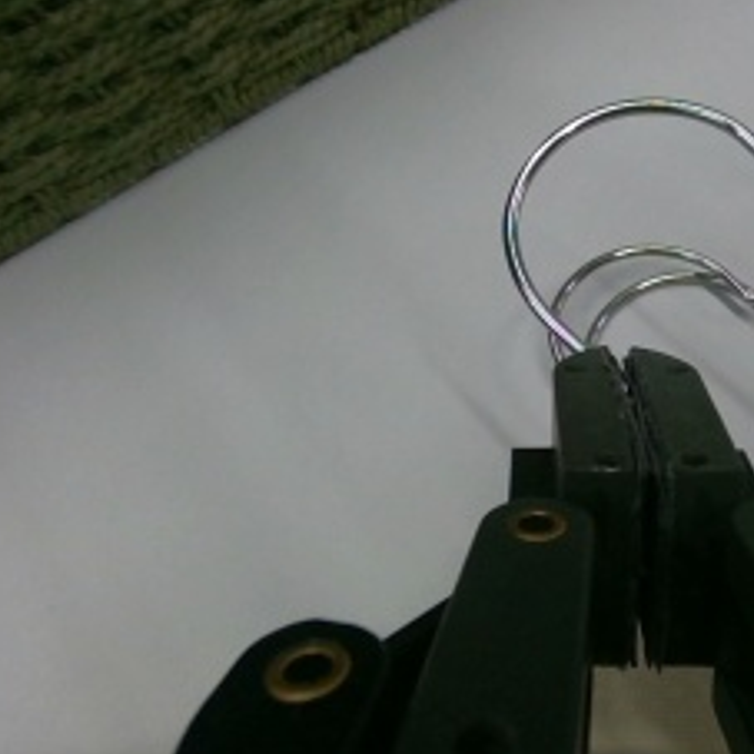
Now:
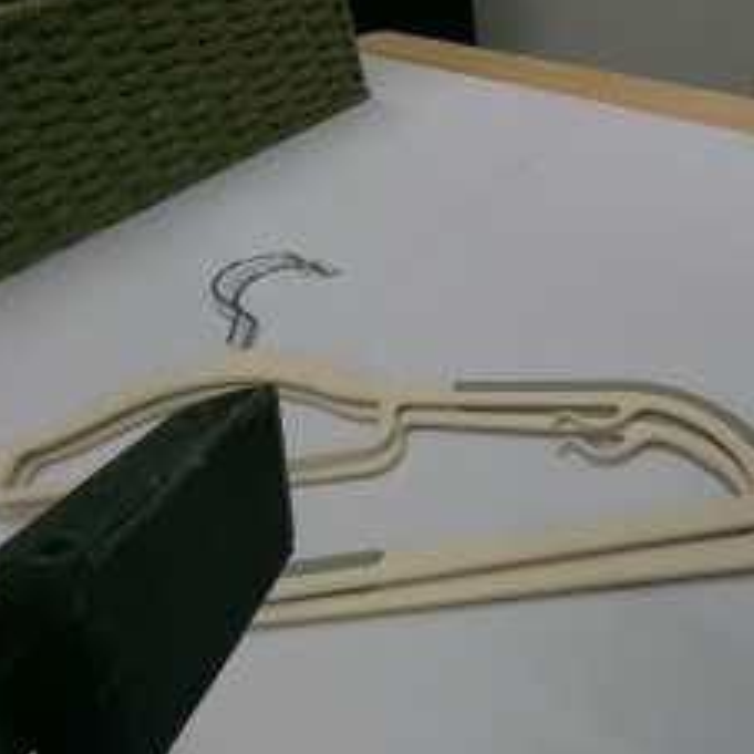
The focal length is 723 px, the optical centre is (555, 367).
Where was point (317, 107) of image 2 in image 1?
out of view
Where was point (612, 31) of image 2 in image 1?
out of view
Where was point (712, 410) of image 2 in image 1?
out of view
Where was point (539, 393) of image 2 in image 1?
out of view
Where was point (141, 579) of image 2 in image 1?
on the gripper
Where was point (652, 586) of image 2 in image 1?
out of view
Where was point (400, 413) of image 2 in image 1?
out of view
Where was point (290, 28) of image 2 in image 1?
out of view
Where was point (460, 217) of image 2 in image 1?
out of view
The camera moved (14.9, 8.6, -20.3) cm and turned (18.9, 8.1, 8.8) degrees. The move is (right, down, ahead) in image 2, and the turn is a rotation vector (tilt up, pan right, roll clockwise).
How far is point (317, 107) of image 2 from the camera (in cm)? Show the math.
In image 1: out of view, so can't triangulate
Estimated depth: about 50.1 cm
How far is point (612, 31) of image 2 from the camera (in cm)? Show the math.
In image 1: out of view, so can't triangulate
Estimated depth: about 153.7 cm
